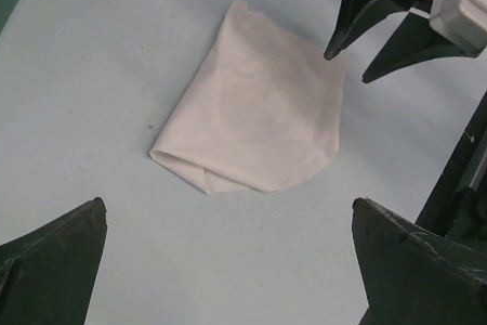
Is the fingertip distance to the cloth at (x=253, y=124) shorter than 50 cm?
Yes
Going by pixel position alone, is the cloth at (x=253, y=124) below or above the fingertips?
Above
